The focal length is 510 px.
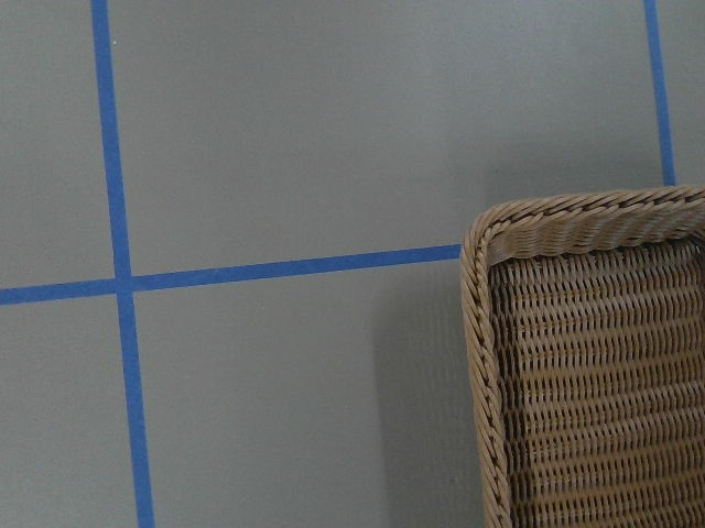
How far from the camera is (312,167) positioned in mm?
358

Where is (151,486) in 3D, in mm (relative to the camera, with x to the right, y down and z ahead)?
(-132, 145, 335)

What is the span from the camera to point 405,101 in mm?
371

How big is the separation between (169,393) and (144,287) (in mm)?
72

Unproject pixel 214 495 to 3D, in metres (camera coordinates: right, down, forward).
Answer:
(-0.092, 0.154, 0.341)

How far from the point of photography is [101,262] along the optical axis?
33.4cm

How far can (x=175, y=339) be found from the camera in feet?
1.117

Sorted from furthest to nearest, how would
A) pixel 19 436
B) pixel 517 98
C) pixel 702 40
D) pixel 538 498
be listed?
pixel 702 40 > pixel 517 98 > pixel 538 498 > pixel 19 436

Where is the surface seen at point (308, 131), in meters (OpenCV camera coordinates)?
(-0.031, -0.095, 0.359)

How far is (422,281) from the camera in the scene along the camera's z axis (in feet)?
1.208

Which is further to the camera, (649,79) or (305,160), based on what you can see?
(649,79)

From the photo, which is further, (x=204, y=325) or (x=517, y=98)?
(x=517, y=98)

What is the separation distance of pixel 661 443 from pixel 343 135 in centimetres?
32.0

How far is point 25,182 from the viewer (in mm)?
329

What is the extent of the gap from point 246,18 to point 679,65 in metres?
0.340

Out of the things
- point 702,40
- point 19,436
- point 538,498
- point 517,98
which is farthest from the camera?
point 702,40

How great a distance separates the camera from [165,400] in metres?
0.338

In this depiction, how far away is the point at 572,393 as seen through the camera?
0.366 metres

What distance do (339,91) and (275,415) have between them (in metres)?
0.231

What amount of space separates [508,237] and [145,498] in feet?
0.951

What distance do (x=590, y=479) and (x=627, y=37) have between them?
337 mm

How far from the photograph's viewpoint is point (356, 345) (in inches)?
14.13

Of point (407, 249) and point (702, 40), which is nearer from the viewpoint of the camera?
point (407, 249)
